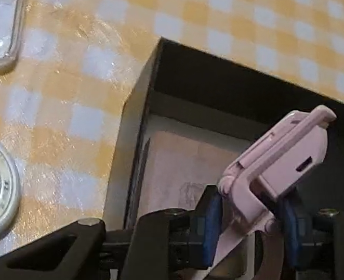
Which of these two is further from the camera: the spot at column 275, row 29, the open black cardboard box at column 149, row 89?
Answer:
the spot at column 275, row 29
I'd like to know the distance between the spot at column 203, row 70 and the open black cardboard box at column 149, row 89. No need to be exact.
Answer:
approximately 4 centimetres
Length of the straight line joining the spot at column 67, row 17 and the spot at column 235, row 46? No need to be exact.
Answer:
approximately 12 centimetres
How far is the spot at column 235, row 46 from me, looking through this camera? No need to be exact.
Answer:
approximately 27 centimetres
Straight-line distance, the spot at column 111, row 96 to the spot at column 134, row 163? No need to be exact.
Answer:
approximately 8 centimetres
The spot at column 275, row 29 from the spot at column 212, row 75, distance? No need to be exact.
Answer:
approximately 12 centimetres
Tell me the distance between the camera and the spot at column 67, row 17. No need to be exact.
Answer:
approximately 23 centimetres
